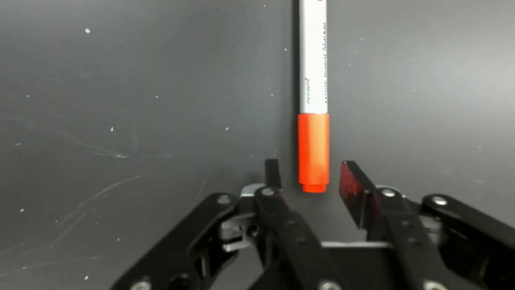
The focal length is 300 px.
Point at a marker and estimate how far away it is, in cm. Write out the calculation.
Position in the image: (314, 116)
Edges: (300, 96), (327, 96)
Size in pixels = 327 - 300 = 27 px
Real size ~ 1.7 cm
Distance from the camera = focal length * real size / size in pixels = 300 * 1.7 / 27 = 18.9 cm
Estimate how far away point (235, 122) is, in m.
0.189
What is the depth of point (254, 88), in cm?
18.9
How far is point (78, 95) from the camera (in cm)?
17.7
